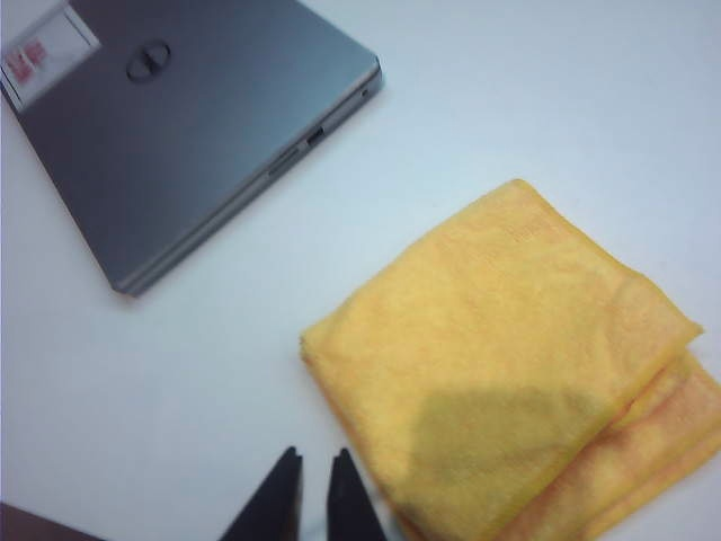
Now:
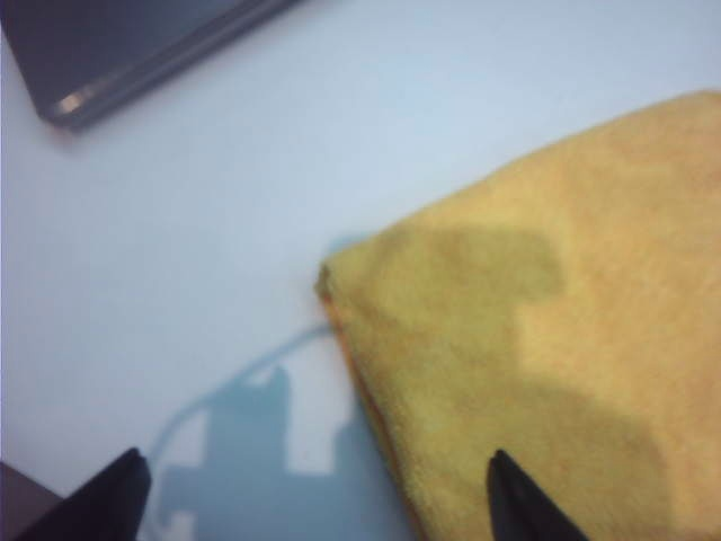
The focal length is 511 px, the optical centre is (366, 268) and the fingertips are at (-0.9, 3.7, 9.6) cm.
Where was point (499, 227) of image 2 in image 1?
[405, 287]
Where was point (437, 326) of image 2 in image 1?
[376, 355]
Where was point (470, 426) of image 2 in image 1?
[406, 416]
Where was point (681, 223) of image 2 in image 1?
[513, 260]
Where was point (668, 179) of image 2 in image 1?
[499, 236]
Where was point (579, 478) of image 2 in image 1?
[480, 432]
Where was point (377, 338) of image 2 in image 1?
[339, 372]
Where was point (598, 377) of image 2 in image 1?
[483, 365]
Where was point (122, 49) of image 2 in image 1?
[162, 237]
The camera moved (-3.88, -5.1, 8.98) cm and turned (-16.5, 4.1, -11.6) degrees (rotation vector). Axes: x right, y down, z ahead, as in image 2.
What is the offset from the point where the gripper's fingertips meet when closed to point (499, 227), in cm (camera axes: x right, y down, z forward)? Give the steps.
In image 1: (405, 287)
Lens distortion: small
Without the rotation = (405, 287) rotated by (16.5, -4.1, 11.6) degrees = (379, 142)
Shift in x = 379 - 499 = -120 px
Pixels from centre = 379 - 366 = 13 px
Depth = (focal length * move right - pixels from centre * move ahead) / shift = (511 * (-3.88) - 13 * 8.98) / (-120) = (-1982.68 - 116.74) / (-120) = -2099.42 / (-120) = 17.5 cm
Right of the camera = (x - centre x) * depth / focal length = (499 - 366) * 17.5 / 511 = 4.6 cm
Down from the camera = (y - centre y) * depth / focal length = (227 - 268) * 17.5 / 511 = -1.4 cm
Offset = (right, down, depth) - fingertips = (4.6, -1.4, 17.5) - (-0.9, 3.7, 9.6) = (5.5, -5.1, 7.9) cm
Between the fingers? no
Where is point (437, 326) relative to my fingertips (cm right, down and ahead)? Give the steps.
In image 1: (376, 355)
Lens distortion: small
Without the rotation = (376, 355) rotated by (16.5, -4.1, 11.6) degrees = (337, 204)
Shift in y = 204 - 326 = -122 px
Pixels from centre = 204 - 268 = -64 px
Depth = (focal length * move down - pixels from centre * move ahead) / shift = (511 * (-5.1) - (-64) * 8.98) / (-122) = (-2606.1 - (-574.72)) / (-122) = -2031.38 / (-122) = 16.7 cm
Right of the camera = (x - centre x) * depth / focal length = (437 - 366) * 16.7 / 511 = 2.3 cm
Down from the camera = (y - centre y) * depth / focal length = (326 - 268) * 16.7 / 511 = 1.9 cm
Offset = (right, down, depth) - fingertips = (2.3, 1.9, 16.7) - (-0.9, 3.7, 9.6) = (3.2, -1.8, 7.1) cm
Between the fingers? no
